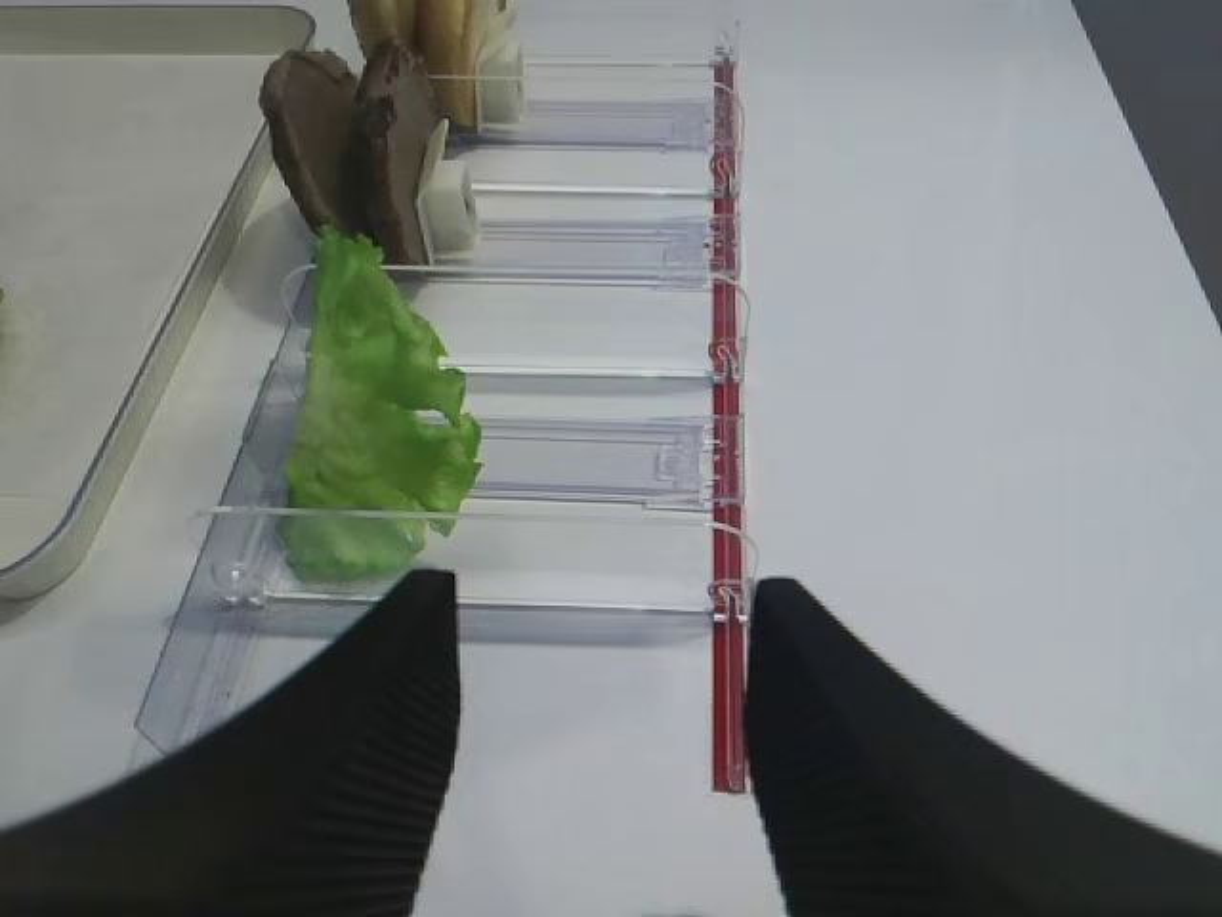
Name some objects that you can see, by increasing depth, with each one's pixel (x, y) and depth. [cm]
green lettuce leaf: [380, 425], 29.1 cm
bread slice: [400, 111], 35.7 cm
bread slice: [308, 100], 36.5 cm
bread slice: [445, 31], 40.9 cm
white tray: [134, 155], 47.5 cm

